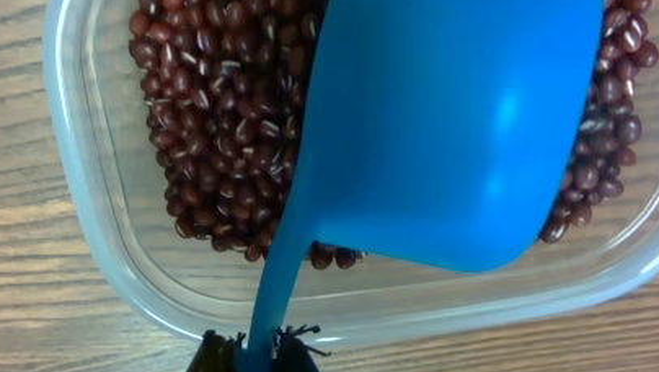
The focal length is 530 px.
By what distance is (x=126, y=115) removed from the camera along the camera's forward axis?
7.14 inches

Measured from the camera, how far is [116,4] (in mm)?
167

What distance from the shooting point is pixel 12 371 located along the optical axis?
0.214 m

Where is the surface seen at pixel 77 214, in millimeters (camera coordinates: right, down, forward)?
(-96, 11, 192)

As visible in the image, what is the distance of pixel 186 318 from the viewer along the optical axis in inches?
8.47

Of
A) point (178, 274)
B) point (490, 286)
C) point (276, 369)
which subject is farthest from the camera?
point (490, 286)

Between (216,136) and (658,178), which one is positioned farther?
(658,178)

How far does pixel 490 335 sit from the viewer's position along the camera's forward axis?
0.242 meters

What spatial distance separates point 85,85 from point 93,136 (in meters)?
0.018

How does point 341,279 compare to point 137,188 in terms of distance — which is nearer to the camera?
point 137,188

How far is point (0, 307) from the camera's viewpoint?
0.202m

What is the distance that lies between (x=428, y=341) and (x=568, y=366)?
6.8cm

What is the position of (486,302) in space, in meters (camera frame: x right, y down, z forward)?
(0.066, 0.049, 0.236)

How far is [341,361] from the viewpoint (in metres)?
0.236

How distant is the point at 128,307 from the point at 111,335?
0.016 meters

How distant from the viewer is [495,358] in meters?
0.247

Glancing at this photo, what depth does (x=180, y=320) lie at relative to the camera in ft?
0.705

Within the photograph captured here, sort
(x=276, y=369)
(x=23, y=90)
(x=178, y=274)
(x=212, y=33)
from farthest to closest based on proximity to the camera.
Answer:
(x=178, y=274), (x=23, y=90), (x=212, y=33), (x=276, y=369)

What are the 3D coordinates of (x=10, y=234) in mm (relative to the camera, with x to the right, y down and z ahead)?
(-123, 19, 191)

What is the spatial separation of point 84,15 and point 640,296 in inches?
9.89

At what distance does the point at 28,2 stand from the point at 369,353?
192mm

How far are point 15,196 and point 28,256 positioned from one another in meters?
0.026

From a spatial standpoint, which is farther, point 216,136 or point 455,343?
point 455,343
